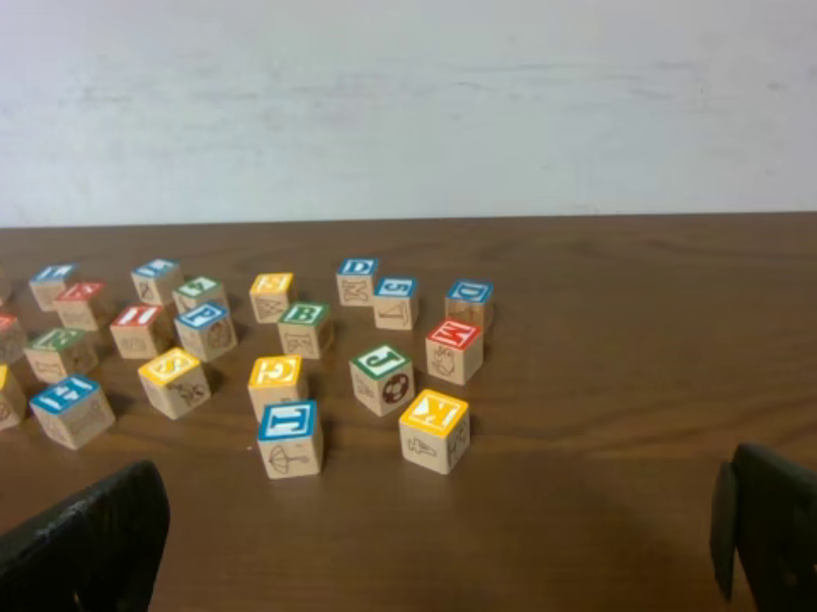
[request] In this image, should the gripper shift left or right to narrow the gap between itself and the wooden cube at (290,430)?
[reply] Left
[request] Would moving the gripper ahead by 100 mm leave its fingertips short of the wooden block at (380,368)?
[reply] Yes
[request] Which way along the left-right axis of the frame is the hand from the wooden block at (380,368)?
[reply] Right
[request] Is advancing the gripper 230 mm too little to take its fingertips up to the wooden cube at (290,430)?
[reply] No
